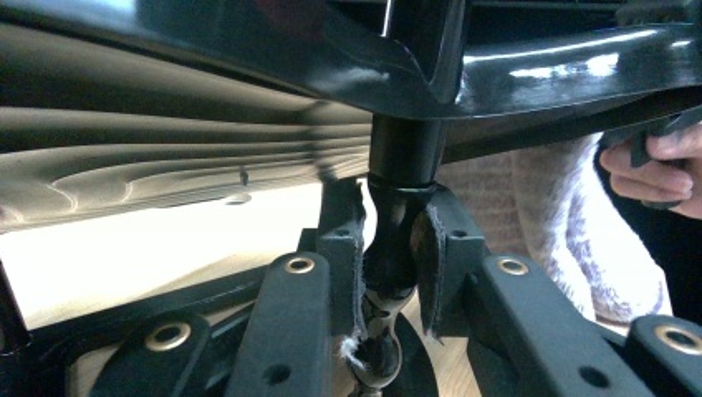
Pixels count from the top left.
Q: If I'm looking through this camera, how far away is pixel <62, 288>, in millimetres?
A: ~315 mm
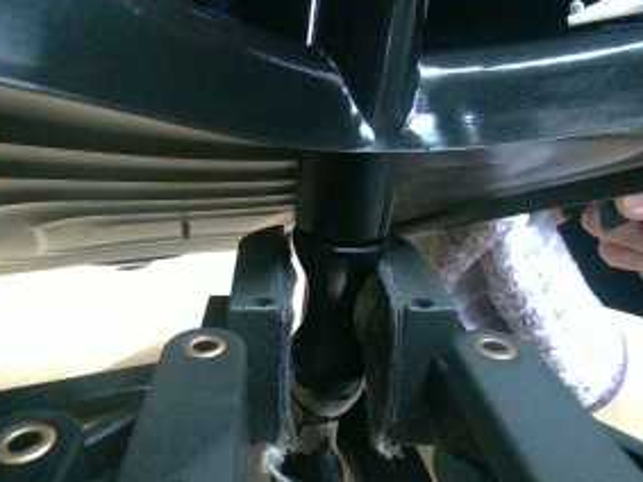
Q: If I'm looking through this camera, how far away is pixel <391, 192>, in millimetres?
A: ~94 mm
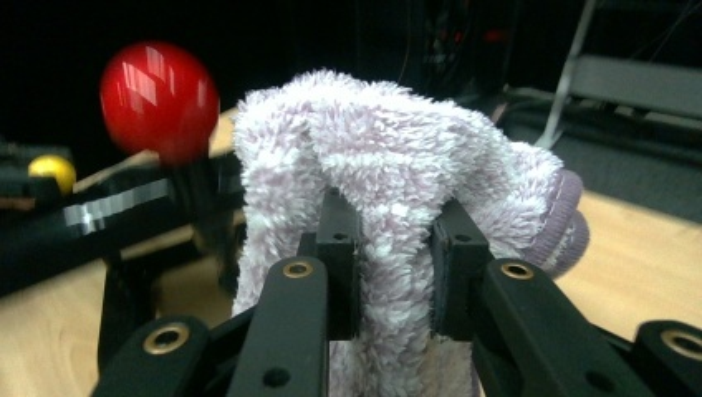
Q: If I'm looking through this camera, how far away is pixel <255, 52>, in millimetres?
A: ~1466 mm
